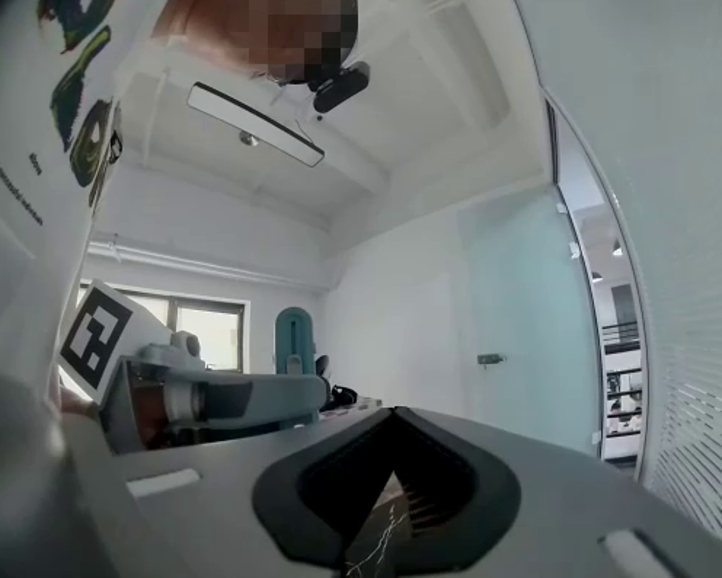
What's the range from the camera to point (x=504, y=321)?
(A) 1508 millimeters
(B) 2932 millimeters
A
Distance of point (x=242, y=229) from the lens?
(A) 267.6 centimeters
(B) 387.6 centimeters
A
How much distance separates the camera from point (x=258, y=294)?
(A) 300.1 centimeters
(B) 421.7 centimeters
A
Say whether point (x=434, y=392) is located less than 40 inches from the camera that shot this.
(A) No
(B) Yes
A
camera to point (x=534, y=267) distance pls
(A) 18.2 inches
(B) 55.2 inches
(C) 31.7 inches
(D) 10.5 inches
B
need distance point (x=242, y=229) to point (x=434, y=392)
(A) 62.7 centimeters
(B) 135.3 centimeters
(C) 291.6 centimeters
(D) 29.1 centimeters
C
